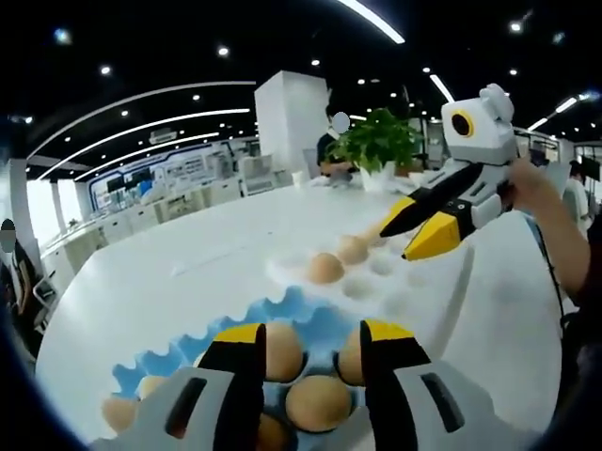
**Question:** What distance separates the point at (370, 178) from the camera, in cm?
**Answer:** around 75.0 cm

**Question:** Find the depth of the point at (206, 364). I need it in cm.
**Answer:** around 6.3 cm

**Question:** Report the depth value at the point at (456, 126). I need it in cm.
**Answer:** around 13.1 cm

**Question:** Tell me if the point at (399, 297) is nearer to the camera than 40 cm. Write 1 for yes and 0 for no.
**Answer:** 1

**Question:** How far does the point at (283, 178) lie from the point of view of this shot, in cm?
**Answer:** around 309.8 cm

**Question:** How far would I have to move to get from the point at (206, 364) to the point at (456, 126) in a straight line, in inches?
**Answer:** around 9.9 in

